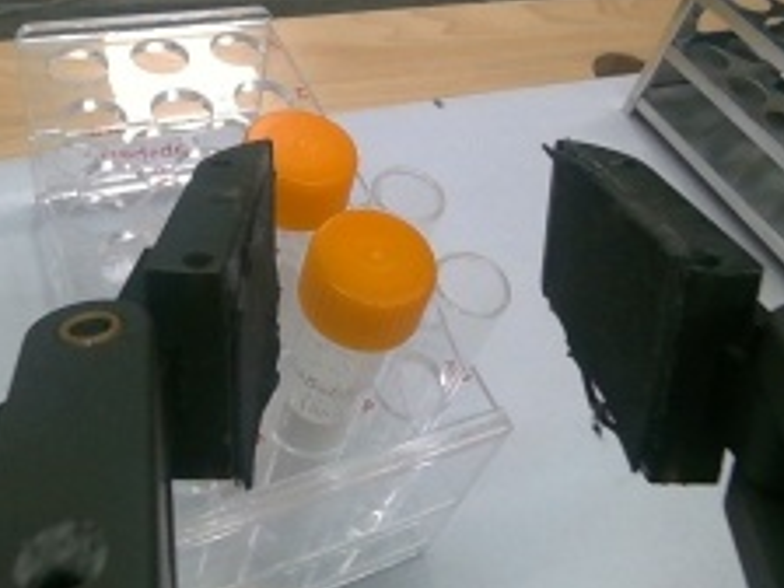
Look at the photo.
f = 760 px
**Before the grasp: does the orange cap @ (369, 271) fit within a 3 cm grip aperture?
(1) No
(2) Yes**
2

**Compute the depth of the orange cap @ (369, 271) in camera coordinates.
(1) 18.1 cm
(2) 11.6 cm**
2

